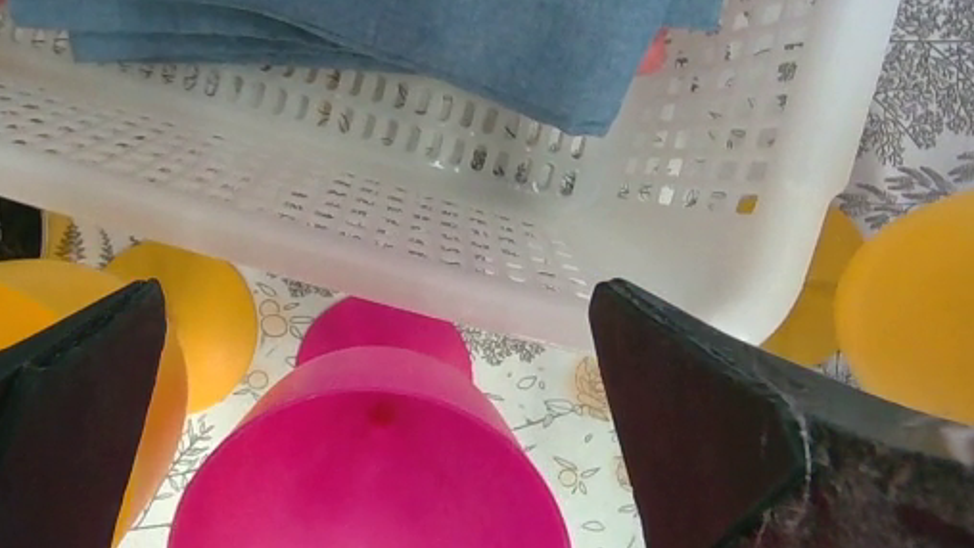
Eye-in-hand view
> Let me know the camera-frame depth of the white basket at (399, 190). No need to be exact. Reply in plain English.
Approximately 30 cm.
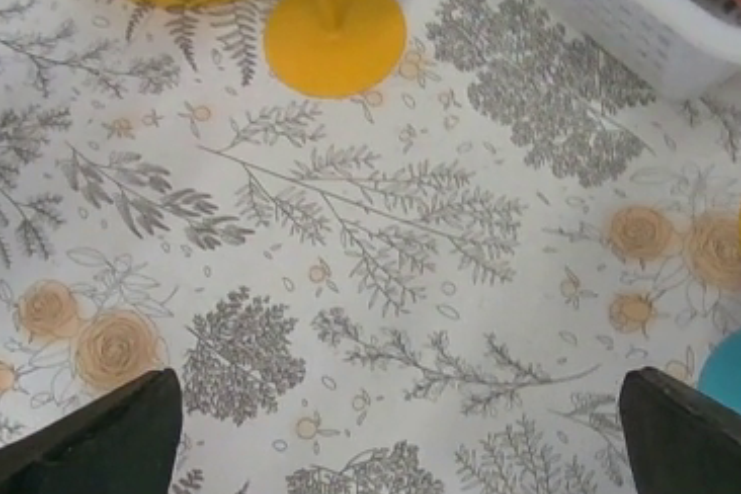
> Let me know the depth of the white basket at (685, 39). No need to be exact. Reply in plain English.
Approximately 29 cm.
